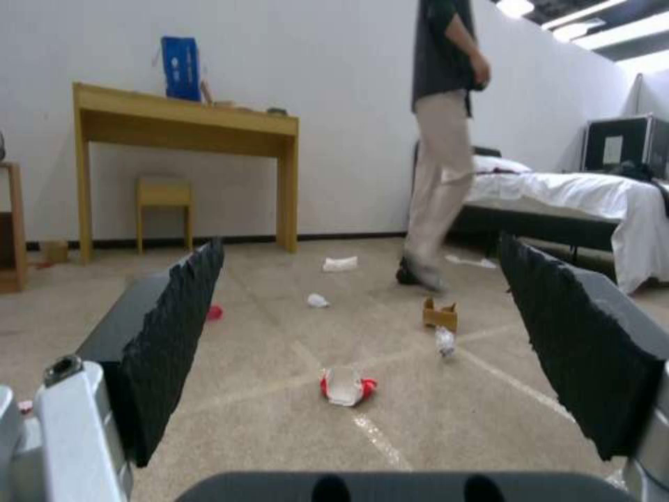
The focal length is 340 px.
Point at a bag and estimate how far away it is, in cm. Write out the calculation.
Location: (180, 65)
Edges: (164, 70), (198, 68)
Span in pixels = sqrt((198 - 164)^2 + (70 - 68)^2) = 34 px
Real span: about 20.6 cm
Depth = focal length * real span / span in pixels = 340 * 20.6 / 34 = 206.0 cm
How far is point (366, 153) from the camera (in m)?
3.38
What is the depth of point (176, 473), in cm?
66.6
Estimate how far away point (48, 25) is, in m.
2.13
